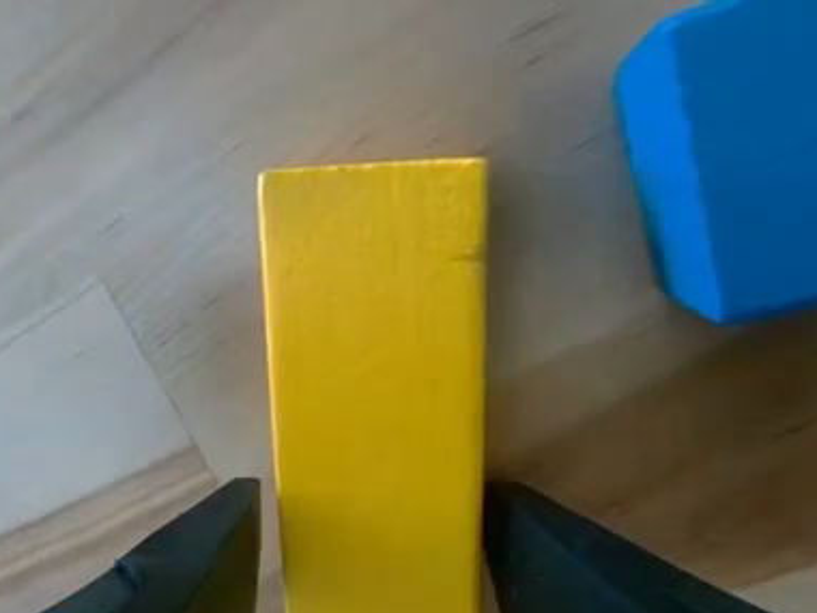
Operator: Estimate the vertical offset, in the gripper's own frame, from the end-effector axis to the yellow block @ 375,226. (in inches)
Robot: 1.8 inches up.
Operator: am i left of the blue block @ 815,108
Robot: Yes.
